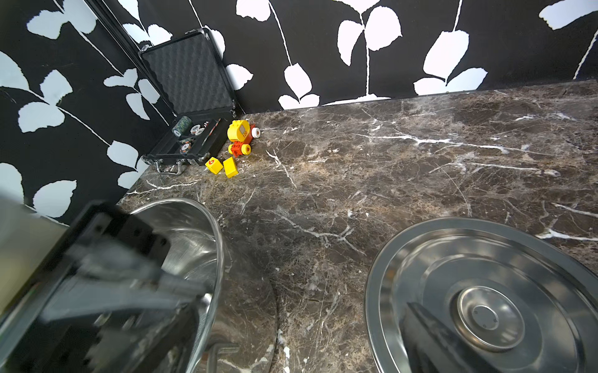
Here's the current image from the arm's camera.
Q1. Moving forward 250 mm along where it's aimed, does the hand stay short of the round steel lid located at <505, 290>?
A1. no

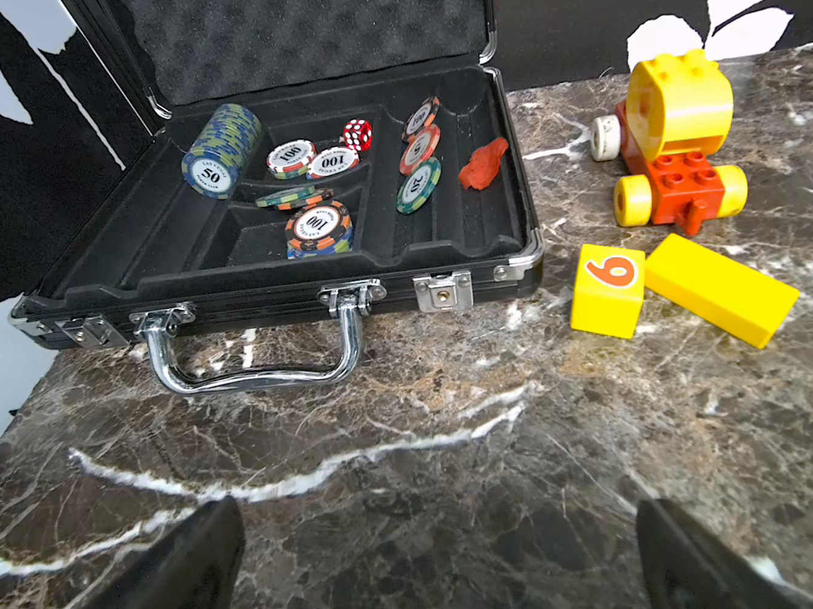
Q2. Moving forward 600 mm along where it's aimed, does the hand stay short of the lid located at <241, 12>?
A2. no

